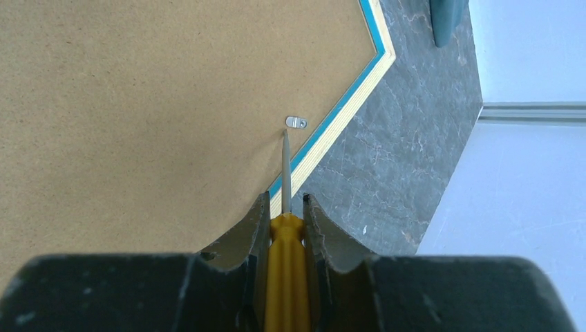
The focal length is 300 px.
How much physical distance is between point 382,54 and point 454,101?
24.4 cm

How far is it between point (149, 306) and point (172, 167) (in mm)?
147

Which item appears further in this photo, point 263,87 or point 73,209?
point 263,87

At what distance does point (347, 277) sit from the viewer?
0.142 ft

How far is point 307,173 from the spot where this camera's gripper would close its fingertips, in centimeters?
8.6

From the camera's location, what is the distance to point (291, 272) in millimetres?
102

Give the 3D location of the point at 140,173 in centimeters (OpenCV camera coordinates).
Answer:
(-7.9, 0.3, 15.7)

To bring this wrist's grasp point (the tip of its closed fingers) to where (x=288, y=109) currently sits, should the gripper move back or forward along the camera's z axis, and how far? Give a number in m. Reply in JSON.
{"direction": "forward", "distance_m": 0.068}

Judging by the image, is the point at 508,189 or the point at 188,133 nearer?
the point at 188,133

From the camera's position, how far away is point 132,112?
0.150 m

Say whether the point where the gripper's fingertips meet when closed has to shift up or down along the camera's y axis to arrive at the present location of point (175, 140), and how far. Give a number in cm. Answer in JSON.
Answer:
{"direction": "up", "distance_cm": 3.2}

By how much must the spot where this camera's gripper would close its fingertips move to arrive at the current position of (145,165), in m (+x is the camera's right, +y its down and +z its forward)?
(-0.076, -0.018, 0.008)

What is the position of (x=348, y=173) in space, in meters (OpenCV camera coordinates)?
(0.057, 0.007, 0.298)

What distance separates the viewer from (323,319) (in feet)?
0.210

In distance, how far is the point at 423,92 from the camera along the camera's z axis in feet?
1.256

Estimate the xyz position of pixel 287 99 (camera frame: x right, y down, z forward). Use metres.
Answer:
(-0.003, -0.049, 0.215)

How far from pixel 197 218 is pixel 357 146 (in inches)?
7.08

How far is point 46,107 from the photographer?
0.423 ft

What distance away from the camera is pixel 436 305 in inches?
1.20

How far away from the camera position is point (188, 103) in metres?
0.168

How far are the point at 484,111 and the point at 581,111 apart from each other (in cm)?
13.5

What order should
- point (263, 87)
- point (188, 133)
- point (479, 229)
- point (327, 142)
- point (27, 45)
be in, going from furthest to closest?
point (479, 229) > point (327, 142) > point (263, 87) > point (188, 133) > point (27, 45)

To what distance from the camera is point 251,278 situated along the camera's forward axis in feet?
0.222

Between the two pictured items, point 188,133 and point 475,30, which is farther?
point 475,30

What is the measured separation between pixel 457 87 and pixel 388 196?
0.754 feet

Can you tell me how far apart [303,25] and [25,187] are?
0.188m

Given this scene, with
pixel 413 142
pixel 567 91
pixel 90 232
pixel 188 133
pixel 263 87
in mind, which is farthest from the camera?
pixel 567 91
